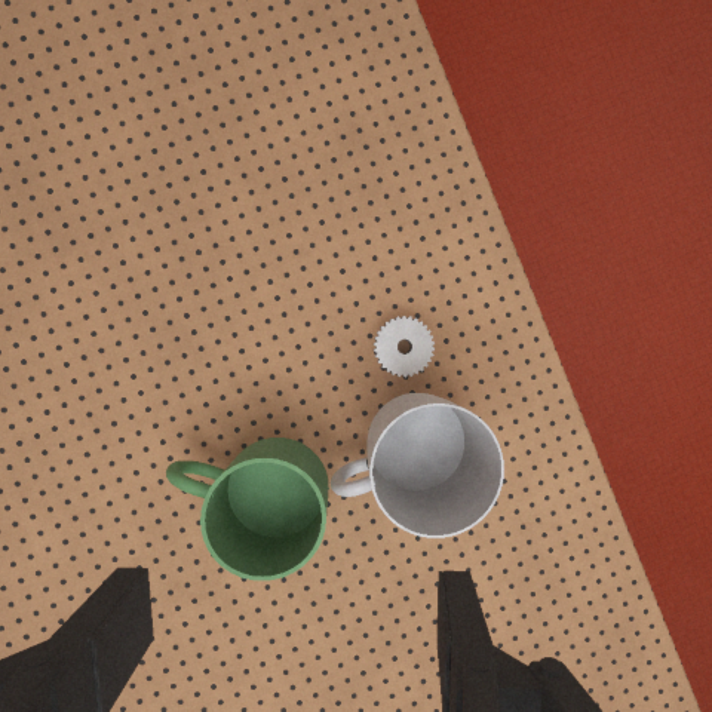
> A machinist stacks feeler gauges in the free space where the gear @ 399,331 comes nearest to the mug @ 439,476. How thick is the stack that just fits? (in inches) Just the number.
0.6
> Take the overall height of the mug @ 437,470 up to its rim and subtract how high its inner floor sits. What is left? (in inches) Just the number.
4.3
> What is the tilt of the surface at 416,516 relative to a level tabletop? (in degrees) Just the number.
89
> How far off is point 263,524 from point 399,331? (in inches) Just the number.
7.5
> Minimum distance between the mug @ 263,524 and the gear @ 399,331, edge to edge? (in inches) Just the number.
3.5
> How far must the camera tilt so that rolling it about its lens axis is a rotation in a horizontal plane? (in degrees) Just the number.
2
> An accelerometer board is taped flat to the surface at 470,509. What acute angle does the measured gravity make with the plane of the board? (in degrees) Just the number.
0
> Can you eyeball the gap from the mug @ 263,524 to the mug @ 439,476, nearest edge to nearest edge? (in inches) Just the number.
0.2
